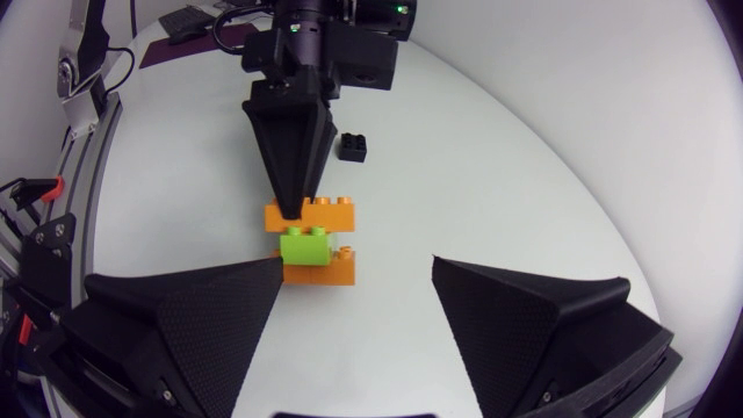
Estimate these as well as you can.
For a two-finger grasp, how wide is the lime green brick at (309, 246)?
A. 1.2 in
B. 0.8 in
B
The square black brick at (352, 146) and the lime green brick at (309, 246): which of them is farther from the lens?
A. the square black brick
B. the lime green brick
A
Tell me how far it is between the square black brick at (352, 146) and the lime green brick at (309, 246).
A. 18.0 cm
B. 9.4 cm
A
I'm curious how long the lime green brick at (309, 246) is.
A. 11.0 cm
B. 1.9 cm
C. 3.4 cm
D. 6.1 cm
C
